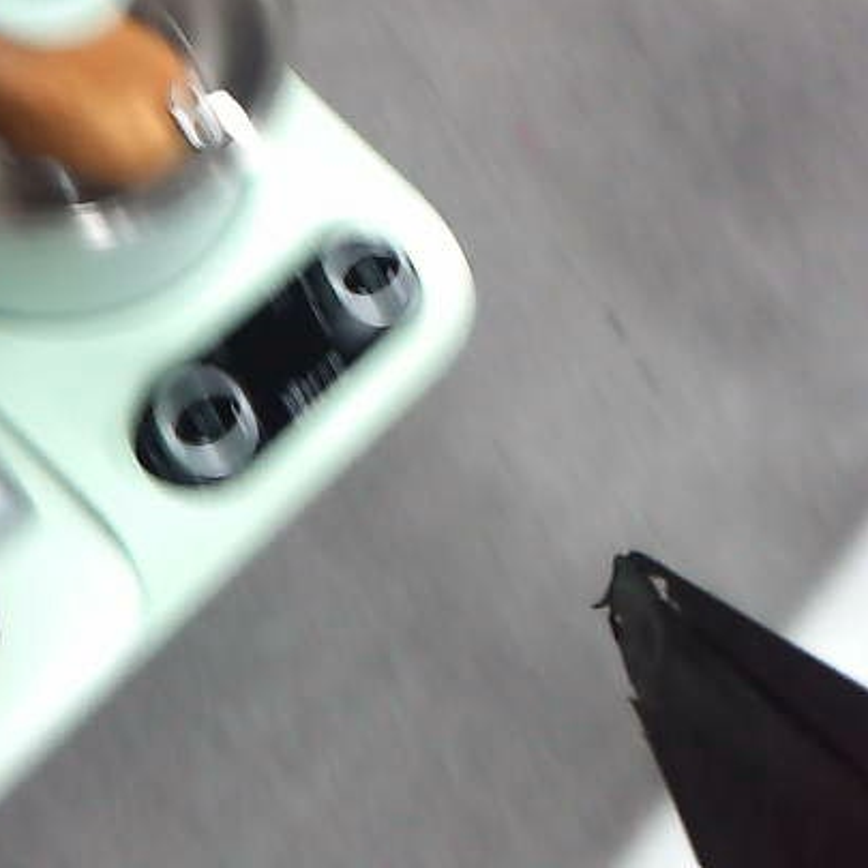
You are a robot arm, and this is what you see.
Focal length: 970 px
**Question:** Which way to the potato near x=56, y=93 from the tool tip, left or right?
**Answer:** left

**Question:** Along the gripper's pointing direction, would the potato near x=56, y=93 lie beyond a 8 centimetres advance?
**Answer:** yes

